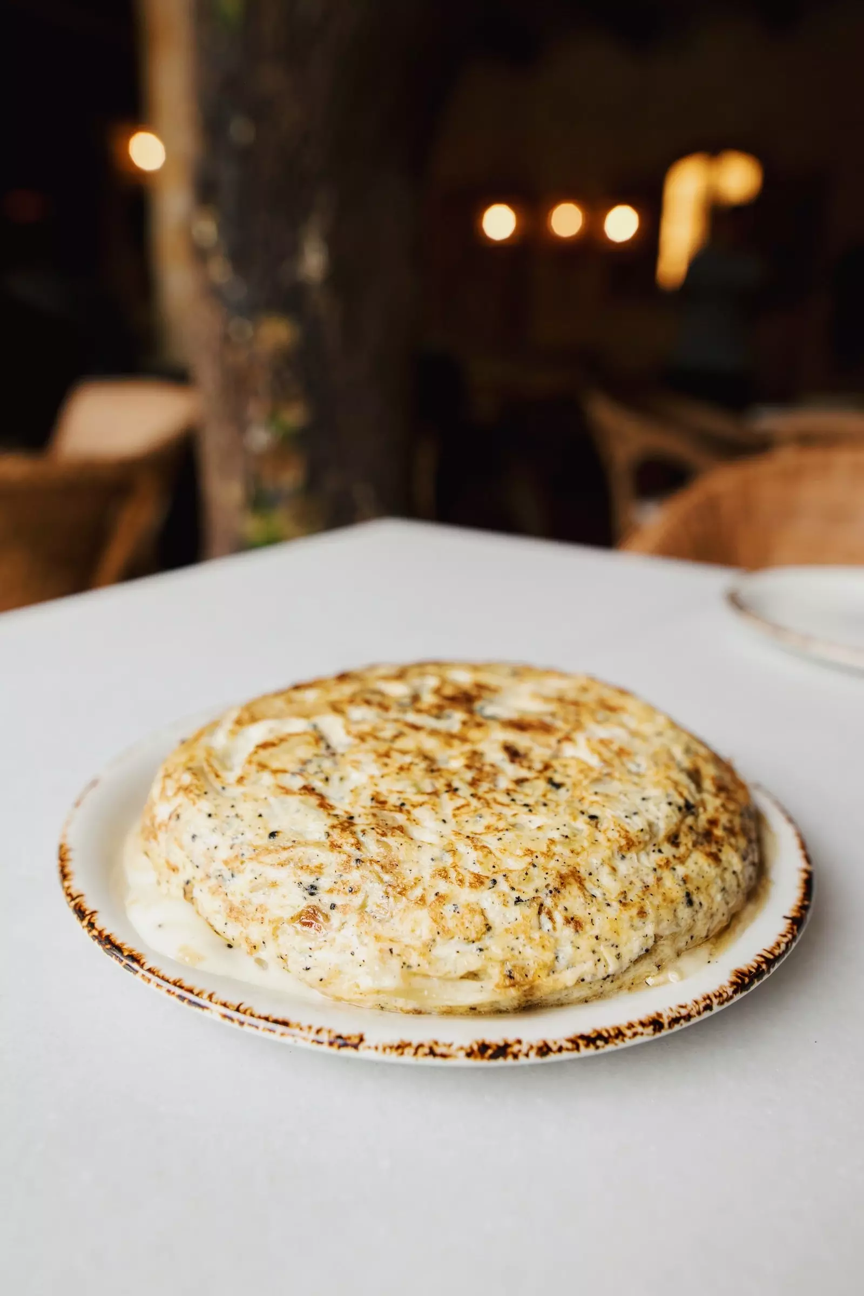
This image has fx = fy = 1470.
Prompt: How long is the spanish potato omelette located at (456, 834) at its longest point?
[A] 23 cm
[B] 12 cm
Response: [A]

Prompt: Check the length of the white ceramic plate located at (391, 1028).
[A] 12 cm
[B] 24 cm
Response: [B]

